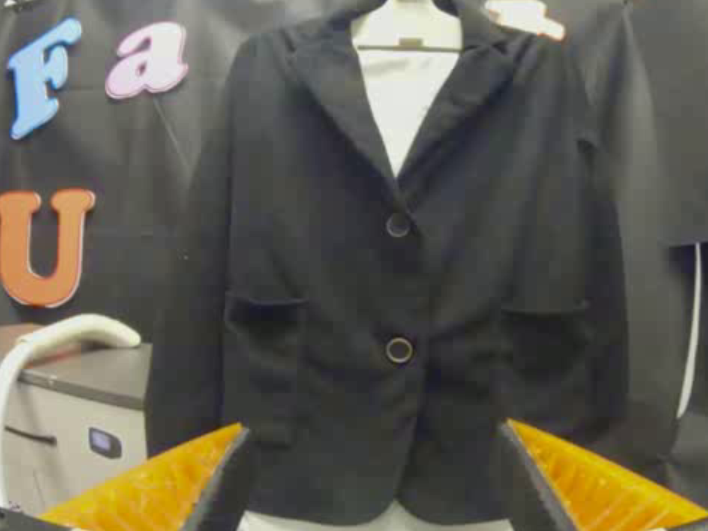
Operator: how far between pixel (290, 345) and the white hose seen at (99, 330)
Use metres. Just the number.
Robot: 0.408
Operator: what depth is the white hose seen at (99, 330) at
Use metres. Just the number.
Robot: 0.653
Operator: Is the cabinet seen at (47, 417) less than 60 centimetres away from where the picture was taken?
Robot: yes
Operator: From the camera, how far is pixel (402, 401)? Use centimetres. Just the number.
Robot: 40.3
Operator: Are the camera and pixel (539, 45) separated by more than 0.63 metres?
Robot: no
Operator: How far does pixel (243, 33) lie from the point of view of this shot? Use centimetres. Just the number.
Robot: 94.8
